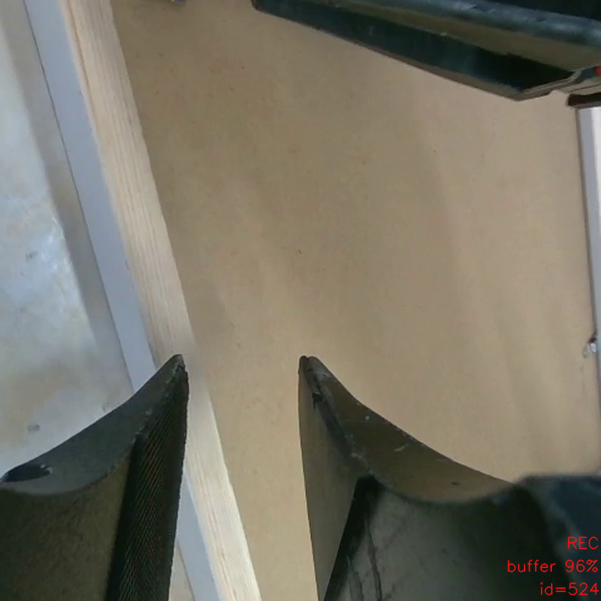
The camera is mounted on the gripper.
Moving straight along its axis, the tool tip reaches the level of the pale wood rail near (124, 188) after 4.0 centimetres.
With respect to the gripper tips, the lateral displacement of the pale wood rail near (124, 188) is 3.4 centimetres to the left.
